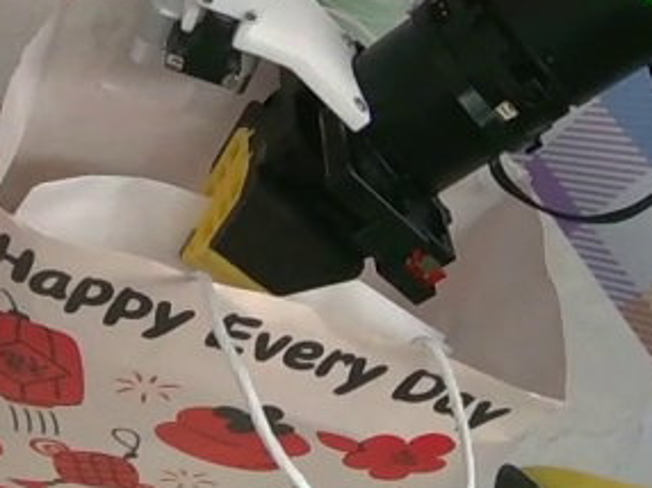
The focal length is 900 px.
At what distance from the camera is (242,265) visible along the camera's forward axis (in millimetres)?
329

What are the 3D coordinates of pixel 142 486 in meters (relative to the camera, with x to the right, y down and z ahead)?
(-0.078, 0.102, 0.379)

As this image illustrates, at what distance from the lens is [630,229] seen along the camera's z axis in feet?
3.049

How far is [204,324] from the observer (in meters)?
0.282

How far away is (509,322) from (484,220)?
5.5cm

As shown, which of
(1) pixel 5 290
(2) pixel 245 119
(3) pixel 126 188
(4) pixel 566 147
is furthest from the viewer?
(4) pixel 566 147

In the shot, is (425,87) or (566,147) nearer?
(425,87)

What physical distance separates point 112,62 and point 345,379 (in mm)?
155

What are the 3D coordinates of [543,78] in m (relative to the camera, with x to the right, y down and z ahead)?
(0.066, -0.051, 0.282)

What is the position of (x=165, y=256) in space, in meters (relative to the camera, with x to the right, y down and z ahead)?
(-0.061, 0.005, 0.338)

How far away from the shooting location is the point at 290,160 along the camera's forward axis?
11.99 inches

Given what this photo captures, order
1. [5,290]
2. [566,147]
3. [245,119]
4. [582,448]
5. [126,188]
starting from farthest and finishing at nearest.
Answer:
[566,147] > [582,448] > [245,119] > [126,188] > [5,290]

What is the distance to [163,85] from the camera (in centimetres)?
36.5

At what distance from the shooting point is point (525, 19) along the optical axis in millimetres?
274

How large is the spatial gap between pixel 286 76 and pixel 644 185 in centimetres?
67.4

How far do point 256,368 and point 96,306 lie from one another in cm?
5.8

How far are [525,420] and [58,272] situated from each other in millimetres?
172

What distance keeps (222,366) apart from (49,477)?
13.0cm

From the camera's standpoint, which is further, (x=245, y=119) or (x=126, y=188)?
(x=245, y=119)

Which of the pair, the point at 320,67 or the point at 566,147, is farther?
the point at 566,147

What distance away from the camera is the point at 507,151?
0.998 feet

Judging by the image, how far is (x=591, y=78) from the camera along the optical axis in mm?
282

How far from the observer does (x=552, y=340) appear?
0.344 m
